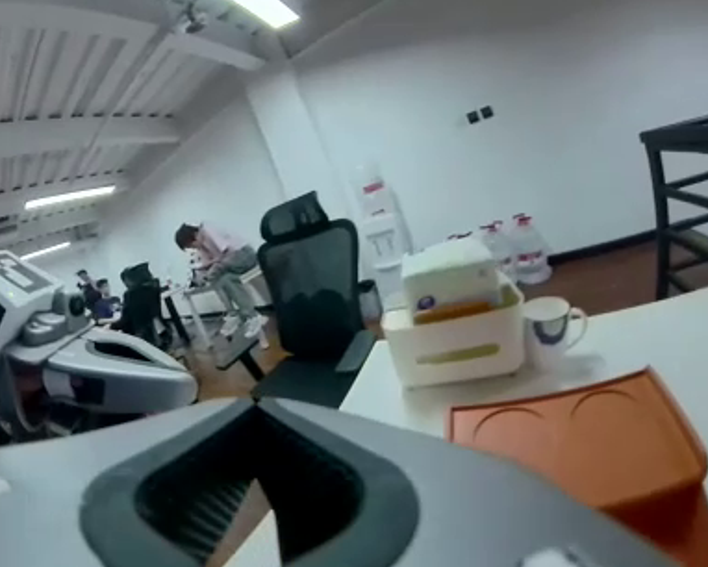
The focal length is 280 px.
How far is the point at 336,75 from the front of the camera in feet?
7.094

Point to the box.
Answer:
[592,447]

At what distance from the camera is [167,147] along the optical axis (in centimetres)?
289.0

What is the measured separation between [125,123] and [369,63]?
2.640 metres

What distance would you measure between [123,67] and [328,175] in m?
2.125

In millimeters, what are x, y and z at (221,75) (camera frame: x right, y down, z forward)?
(-1357, -2407, 2433)

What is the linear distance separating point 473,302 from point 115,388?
1.410 ft

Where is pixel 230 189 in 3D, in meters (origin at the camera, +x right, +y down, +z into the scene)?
(-1.387, -1.100, 2.896)

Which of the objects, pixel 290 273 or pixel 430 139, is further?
pixel 430 139

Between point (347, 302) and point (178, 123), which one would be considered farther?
point (178, 123)

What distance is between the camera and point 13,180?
1557mm

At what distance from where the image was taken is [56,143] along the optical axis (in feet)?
4.609

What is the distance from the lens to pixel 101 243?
3654 millimetres

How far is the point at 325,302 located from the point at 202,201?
2.760 m

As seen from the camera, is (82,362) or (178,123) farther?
(178,123)

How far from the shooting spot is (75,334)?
0.450ft

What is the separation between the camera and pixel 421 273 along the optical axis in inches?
16.10

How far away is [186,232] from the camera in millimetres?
2142
